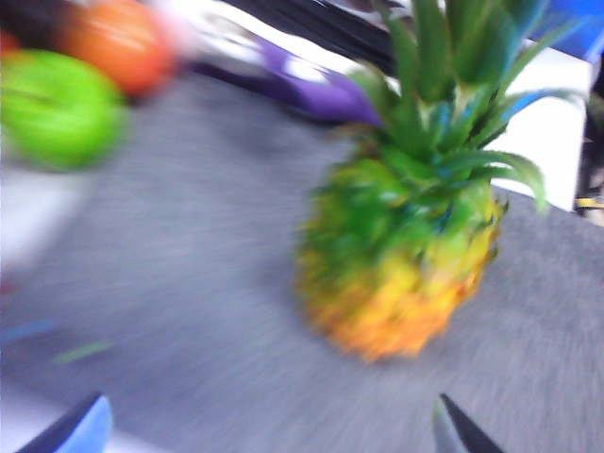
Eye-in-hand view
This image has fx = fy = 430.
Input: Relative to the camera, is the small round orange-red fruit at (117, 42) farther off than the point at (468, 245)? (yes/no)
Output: Yes.
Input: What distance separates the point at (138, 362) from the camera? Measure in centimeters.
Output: 25.2 centimeters.
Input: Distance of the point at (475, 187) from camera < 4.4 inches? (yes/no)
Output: No.
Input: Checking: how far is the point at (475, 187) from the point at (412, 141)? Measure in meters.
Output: 0.037 meters.
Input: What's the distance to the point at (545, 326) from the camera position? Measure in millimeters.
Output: 306 millimeters.
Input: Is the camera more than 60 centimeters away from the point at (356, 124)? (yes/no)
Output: No.
